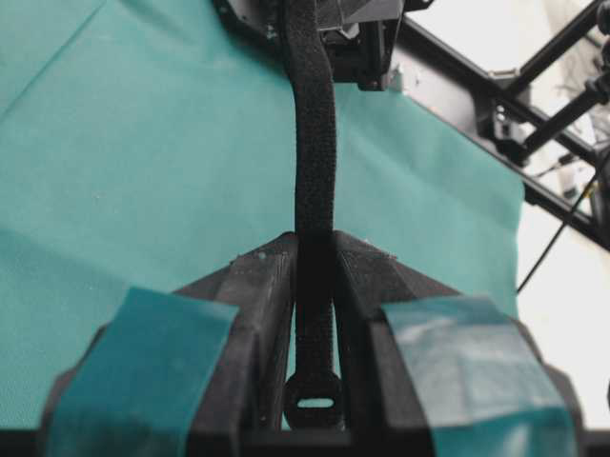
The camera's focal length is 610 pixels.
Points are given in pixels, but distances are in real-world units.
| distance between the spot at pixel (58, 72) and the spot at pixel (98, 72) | 35 millimetres |
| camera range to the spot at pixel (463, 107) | 891 millimetres |
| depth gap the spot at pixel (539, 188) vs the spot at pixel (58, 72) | 333 millimetres |
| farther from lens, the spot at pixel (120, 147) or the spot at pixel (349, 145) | The spot at pixel (349, 145) |
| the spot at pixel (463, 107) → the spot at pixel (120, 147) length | 575 millimetres |
